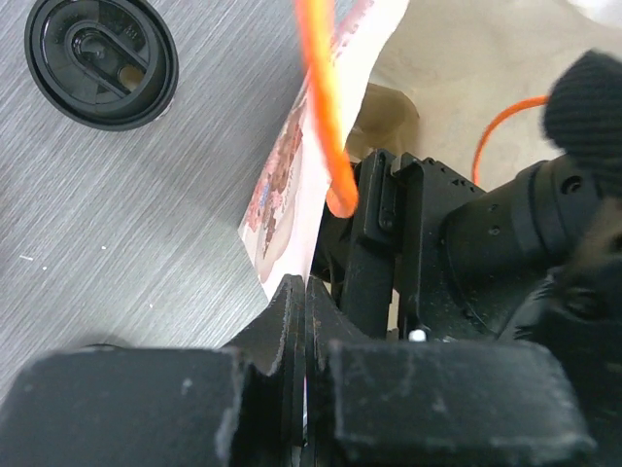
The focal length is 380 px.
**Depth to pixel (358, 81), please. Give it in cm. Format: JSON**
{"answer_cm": 13}

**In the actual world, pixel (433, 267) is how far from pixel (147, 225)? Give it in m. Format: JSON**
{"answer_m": 0.31}

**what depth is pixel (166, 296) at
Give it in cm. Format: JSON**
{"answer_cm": 39}

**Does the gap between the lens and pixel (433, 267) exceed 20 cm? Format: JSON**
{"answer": false}

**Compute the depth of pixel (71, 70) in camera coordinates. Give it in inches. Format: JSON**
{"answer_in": 9}

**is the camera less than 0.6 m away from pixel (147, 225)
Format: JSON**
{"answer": true}

